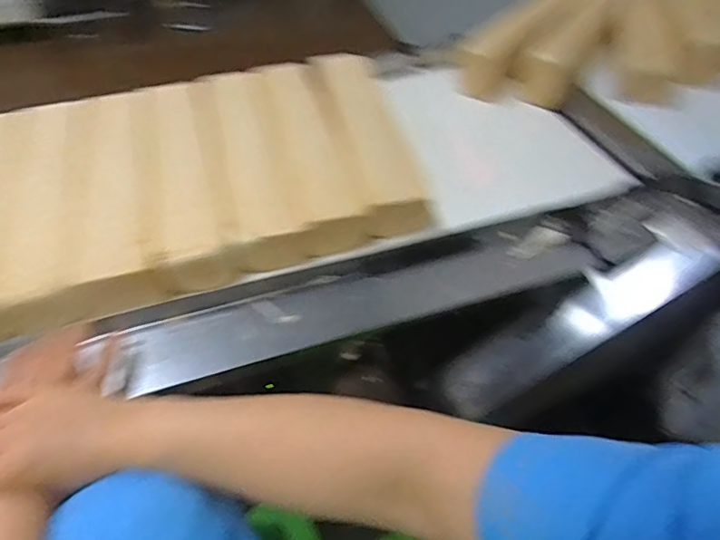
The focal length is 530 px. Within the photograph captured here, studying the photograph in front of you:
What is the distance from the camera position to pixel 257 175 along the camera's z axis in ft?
1.971

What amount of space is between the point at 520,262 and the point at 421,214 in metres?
0.123

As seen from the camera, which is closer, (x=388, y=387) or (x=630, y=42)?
(x=388, y=387)

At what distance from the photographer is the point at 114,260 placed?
20.32 inches

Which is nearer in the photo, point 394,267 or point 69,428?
point 69,428

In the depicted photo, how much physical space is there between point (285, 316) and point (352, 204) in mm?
143

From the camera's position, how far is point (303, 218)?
21.72 inches

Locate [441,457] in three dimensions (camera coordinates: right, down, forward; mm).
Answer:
(48, 110, 310)

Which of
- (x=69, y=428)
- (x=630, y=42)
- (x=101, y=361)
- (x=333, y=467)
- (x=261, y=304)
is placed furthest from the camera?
(x=630, y=42)

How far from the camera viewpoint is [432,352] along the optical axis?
675 mm

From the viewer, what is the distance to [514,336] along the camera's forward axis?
649 millimetres

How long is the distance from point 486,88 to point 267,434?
0.682 m

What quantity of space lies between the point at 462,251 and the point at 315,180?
184 mm

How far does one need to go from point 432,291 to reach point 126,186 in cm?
35.4

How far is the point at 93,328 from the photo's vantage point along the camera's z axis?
0.487 meters

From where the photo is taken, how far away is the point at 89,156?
62.0cm

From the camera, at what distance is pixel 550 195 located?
0.763 meters

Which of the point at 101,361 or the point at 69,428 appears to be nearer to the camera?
the point at 69,428

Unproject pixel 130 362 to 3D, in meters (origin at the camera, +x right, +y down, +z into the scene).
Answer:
(-0.211, 0.085, 0.485)

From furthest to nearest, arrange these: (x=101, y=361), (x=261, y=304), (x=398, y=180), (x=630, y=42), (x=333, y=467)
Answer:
(x=630, y=42) > (x=398, y=180) > (x=261, y=304) > (x=101, y=361) > (x=333, y=467)

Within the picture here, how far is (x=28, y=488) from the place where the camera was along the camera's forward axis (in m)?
0.353

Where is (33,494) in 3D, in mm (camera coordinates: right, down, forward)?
(-218, 150, 353)

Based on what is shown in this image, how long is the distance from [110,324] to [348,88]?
1.454 feet
